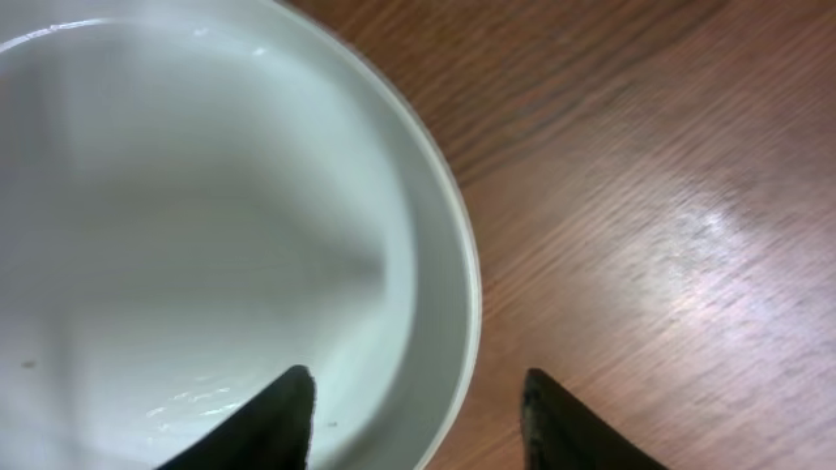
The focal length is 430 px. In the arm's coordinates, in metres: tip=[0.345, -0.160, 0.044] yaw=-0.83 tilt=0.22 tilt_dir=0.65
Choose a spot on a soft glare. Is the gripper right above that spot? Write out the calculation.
Soft glare: pixel (707, 248)
Going straight down, the gripper lands at: (411, 310)
Gap right in the picture ≈ 0.100 m
Gap up in the picture ≈ 0.021 m
Picture right, in the arm's axes = (cos(yaw), sin(yaw)) = (cos(-0.83), sin(-0.83)) = (0.675, -0.738)
Picture up, in the arm's axes = (-sin(yaw), cos(yaw)) = (0.738, 0.675)
Move = gap right × picture right + gap up × picture up = 0.100 × (0.675, -0.738) + 0.021 × (0.738, 0.675) = (0.083, -0.060) m
Goal = tip + move = (0.345, -0.160) + (0.083, -0.060) = (0.428, -0.220) m
Distance to move = √(0.083² + (-0.060)²) = 0.102 m
Lined up (within 0.02 m)? 0.102 ≥ 0.02, so no
